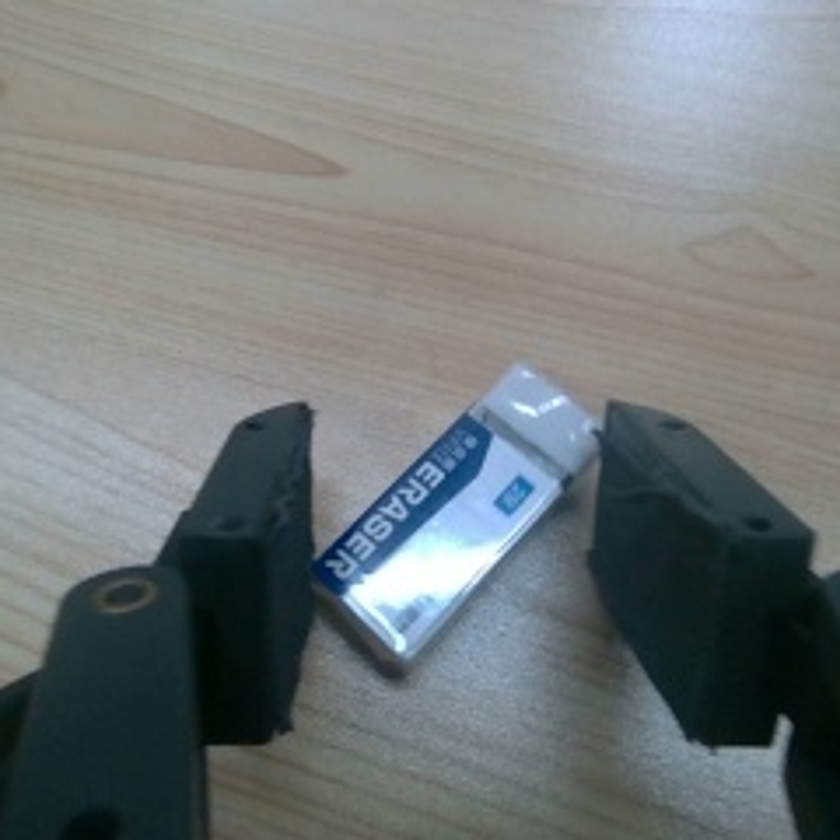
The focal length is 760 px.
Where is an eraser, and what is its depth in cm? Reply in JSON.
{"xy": [453, 519], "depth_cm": 10.0}
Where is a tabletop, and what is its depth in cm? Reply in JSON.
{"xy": [89, 229], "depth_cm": 13.6}
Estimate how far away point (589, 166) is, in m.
0.141
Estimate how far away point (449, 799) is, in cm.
9.5
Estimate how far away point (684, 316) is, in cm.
12.6
